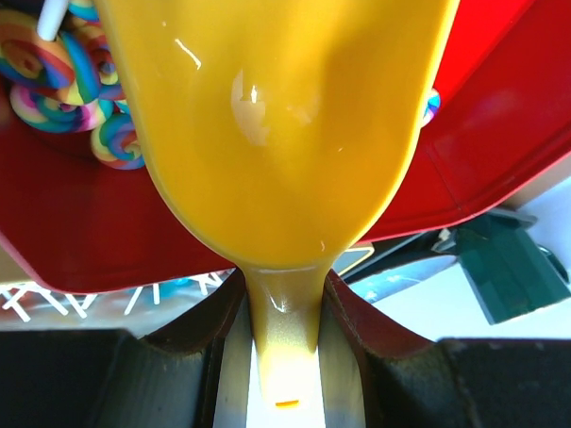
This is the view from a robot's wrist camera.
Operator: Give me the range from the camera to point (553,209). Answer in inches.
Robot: The range from the camera to point (553,209) is 16.4 inches.
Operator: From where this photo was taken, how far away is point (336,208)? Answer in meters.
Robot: The estimated depth of point (336,208) from the camera is 0.094 meters.
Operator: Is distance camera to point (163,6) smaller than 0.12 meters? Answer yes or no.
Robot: yes
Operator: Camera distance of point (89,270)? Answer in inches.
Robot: From where the picture was taken, point (89,270) is about 4.7 inches away.
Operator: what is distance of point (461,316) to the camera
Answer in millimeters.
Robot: Point (461,316) appears at a camera distance of 549 millimeters.
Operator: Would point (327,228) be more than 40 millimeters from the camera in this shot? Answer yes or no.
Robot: yes
